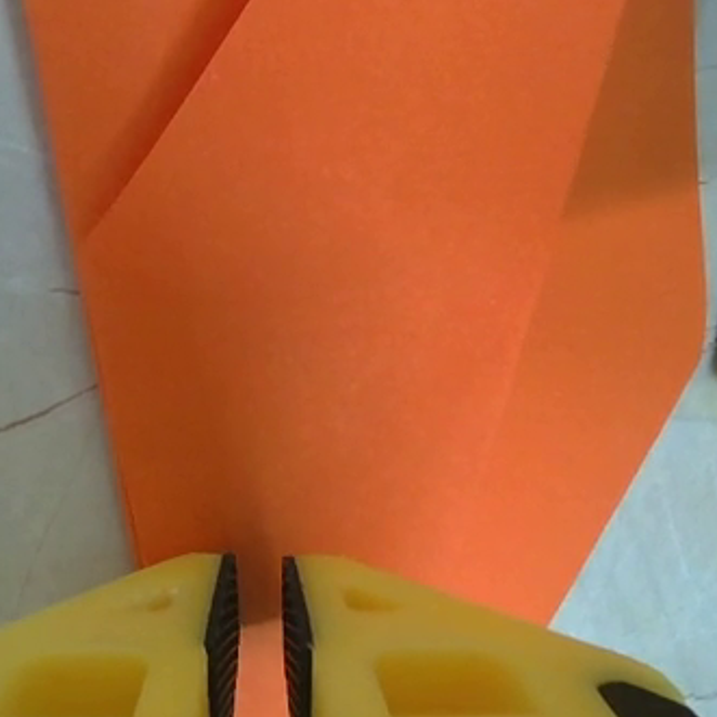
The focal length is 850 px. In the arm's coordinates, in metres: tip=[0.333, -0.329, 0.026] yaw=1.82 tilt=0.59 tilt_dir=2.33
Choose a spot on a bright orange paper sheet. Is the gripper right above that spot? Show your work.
Bright orange paper sheet: pixel (358, 3)
Going straight down, the gripper lands at: (242, 581)
Error right in the picture ≈ 0.013 m
Error up in the picture ≈ 0.063 m
Picture right, in the arm's axes = (cos(yaw), sin(yaw)) = (cos(1.82), sin(1.82)) = (-0.247, 0.969)
Picture up, in the arm's axes = (-sin(yaw), cos(yaw)) = (-0.969, -0.247)
Move = error right × picture right + error up × picture up = 0.013 × (-0.247, 0.969) + 0.063 × (-0.969, -0.247) = (-0.064, -0.003) m
Goal = tip + move = (0.333, -0.329) + (-0.064, -0.003) = (0.269, -0.332) m
Length of the move = √((-0.064)² + (-0.003)²) = 0.064 m
Lined up (within 0.02 m)? 0.064 ≥ 0.02, so no
